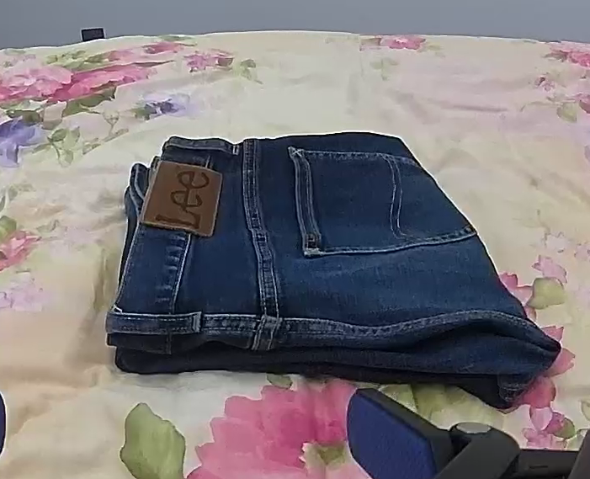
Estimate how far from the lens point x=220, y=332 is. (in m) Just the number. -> 0.365
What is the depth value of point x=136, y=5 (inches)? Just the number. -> 81.7
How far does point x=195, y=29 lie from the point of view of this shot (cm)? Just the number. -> 210.0
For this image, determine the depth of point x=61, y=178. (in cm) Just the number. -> 55.7
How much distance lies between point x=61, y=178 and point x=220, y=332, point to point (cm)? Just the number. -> 28.2
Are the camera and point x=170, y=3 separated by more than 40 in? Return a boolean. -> true
